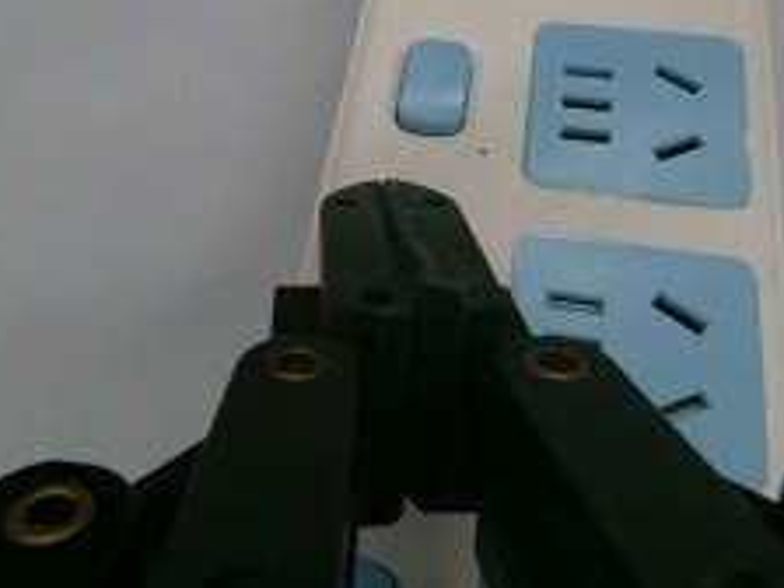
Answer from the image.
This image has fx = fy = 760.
I'm curious how wide the blue switch is. (Unit: meters) Answer: 0.011
